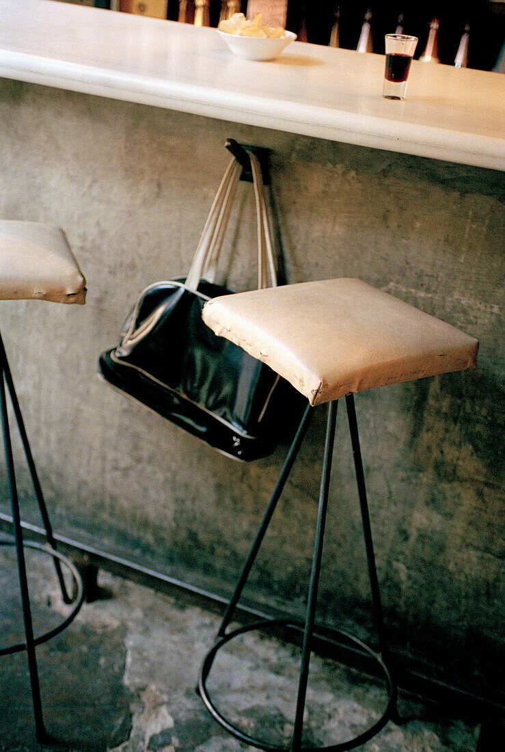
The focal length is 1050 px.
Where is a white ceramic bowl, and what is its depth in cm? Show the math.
Location: (256, 45)
Edges: (221, 37), (293, 40)
Size in the image = sqrt((293 - 221)^2 + (40 - 37)^2) = 72 px
True size: about 13.6 cm
Depth = focal length * true size / size in the image = 1050 * 13.6 / 72 = 198.3 cm
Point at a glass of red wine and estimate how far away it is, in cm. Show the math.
Location: (398, 64)
Edges: (392, 98), (402, 34)
Size in the image = sqrt((402 - 392)^2 + (98 - 34)^2) = 65 px
True size: about 10.5 cm
Depth = focal length * true size / size in the image = 1050 * 10.5 / 65 = 169.6 cm
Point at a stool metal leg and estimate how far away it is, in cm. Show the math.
Location: (266, 517)
Edges: (219, 634), (309, 407)
Size in the image = sqrt((309 - 219)^2 + (634 - 407)^2) = 244 px
True size: about 41.8 cm
Depth = focal length * true size / size in the image = 1050 * 41.8 / 244 = 179.9 cm
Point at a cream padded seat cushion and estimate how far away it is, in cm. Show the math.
Location: (338, 336)
Edges: (203, 315), (475, 355)
Size in the image = sqrt((475 - 203)^2 + (355 - 315)^2) = 275 px
True size: about 40.5 cm
Depth = focal length * true size / size in the image = 1050 * 40.5 / 275 = 154.6 cm
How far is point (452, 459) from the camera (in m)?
1.90
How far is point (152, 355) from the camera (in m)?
1.87
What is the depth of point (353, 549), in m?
2.02
